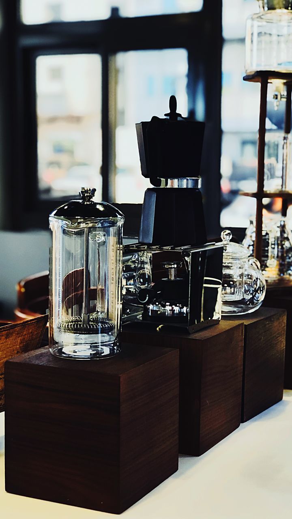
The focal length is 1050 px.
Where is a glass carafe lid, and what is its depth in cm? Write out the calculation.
Position in the image: (232, 248)
Edge pixels: (221, 233), (242, 259)
Span in the image = √((242 - 221)² + (259 - 233)²) = 33 px
Physical span ≈ 5.3 cm
Distance = focal length · physical span / span in the image = 1050 · 5.3 / 33 = 168.6 cm
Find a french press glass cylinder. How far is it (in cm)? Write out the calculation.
Position in the image: (85, 279)
Edge pixels: (83, 359), (86, 189)
Span in the image = √((86 - 83)² + (359 - 189)²) = 170 px
Physical span ≈ 21.8 cm
Distance = focal length · physical span / span in the image = 1050 · 21.8 / 170 = 134.6 cm
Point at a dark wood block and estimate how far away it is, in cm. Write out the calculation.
Position in the image: (91, 426)
Edge pixels: (5, 448), (177, 405)
Span in the image = √((177 - 5)² + (448 - 405)²) = 177 px
Physical span ≈ 21.3 cm
Distance = focal length · physical span / span in the image = 1050 · 21.3 / 177 = 126.4 cm
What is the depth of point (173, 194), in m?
1.510
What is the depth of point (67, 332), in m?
1.339
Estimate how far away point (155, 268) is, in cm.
147.3
